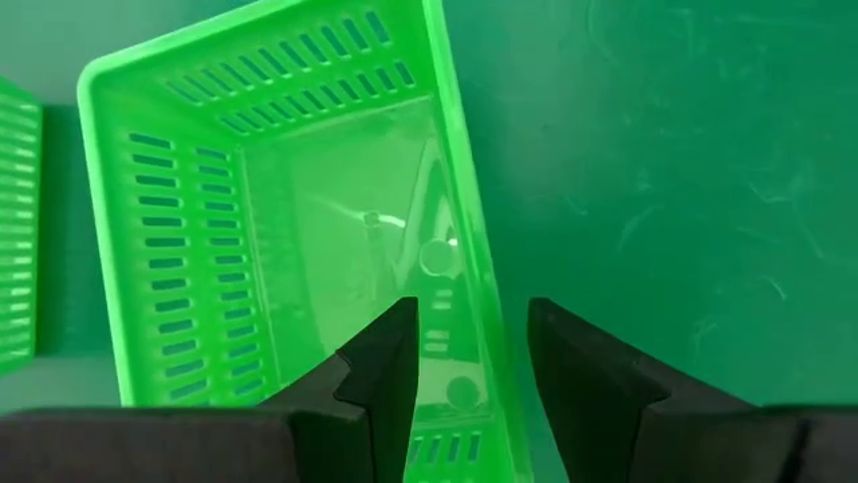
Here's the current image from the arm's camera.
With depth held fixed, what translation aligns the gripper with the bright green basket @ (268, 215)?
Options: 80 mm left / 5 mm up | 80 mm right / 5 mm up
80 mm left / 5 mm up

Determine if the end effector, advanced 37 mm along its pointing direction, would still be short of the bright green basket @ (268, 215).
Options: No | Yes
Yes

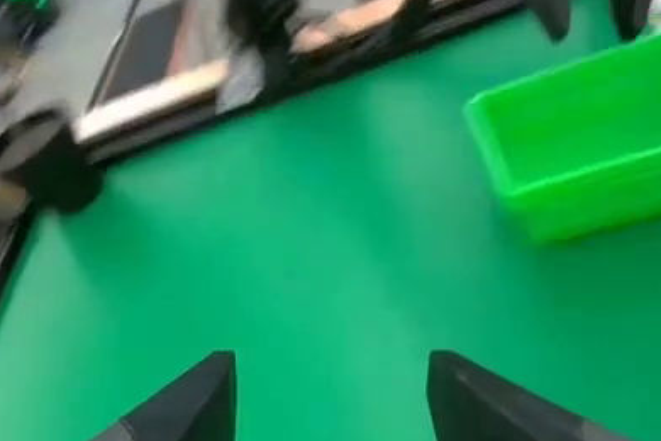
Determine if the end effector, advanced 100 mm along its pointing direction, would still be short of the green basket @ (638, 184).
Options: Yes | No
Yes

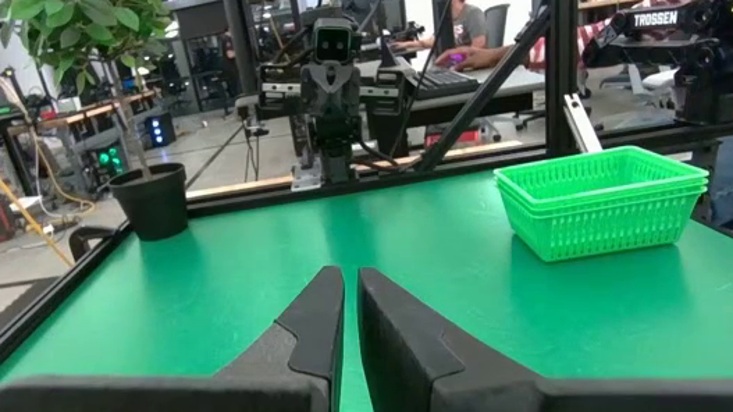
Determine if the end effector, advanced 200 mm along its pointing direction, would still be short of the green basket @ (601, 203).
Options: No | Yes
Yes

